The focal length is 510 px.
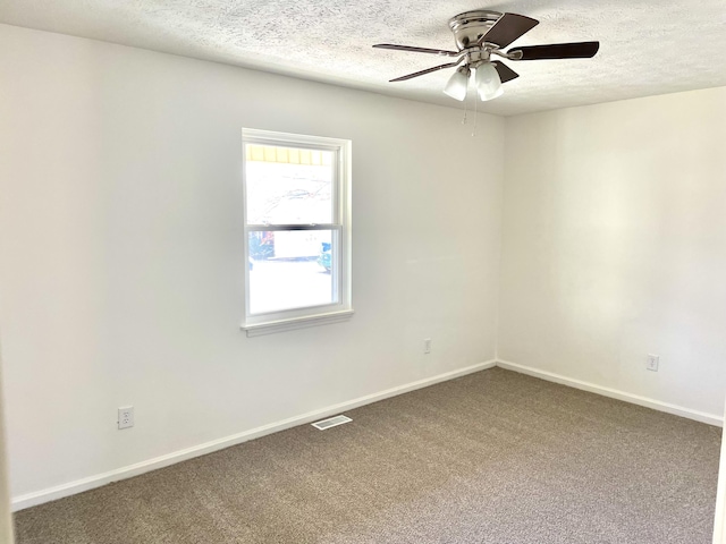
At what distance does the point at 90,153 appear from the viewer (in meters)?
2.62

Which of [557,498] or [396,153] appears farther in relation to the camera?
[396,153]

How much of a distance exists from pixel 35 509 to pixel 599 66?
12.7 feet

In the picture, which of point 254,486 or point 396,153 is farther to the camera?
point 396,153

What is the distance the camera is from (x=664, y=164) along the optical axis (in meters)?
3.79

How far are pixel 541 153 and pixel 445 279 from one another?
4.65 feet

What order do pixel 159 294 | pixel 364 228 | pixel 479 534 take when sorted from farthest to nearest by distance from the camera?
pixel 364 228
pixel 159 294
pixel 479 534

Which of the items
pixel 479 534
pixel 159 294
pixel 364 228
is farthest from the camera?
pixel 364 228

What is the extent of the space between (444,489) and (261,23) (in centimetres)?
253

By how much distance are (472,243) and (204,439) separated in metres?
2.81

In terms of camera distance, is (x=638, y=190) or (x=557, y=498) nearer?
(x=557, y=498)

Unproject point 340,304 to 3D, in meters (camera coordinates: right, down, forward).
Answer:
(-0.17, 0.24, 3.82)

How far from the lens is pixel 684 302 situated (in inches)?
148

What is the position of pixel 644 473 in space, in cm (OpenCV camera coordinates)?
(163, 117, 295)

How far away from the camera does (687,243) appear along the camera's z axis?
3.71 meters

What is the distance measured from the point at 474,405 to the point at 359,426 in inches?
39.1

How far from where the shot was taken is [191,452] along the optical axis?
10.1ft

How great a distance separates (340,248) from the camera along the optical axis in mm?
3762

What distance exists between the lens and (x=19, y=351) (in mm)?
2504

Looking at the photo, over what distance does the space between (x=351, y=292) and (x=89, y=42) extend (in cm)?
222

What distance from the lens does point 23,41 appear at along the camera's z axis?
2.40m

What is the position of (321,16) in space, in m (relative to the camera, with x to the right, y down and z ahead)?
(-0.18, -1.11, 2.21)

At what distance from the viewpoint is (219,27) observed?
7.81 feet
